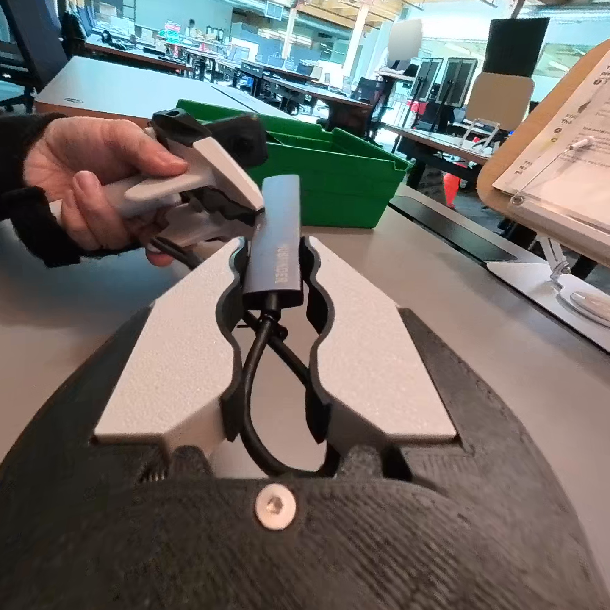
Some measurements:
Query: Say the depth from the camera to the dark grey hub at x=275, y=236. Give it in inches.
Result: 5.3
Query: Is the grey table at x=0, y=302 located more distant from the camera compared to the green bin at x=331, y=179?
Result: no
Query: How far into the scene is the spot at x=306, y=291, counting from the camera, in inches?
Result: 11.9
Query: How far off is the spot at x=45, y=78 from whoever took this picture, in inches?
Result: 35.5
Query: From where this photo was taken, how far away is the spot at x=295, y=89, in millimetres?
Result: 3128
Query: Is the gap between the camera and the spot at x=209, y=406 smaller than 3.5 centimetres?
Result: no
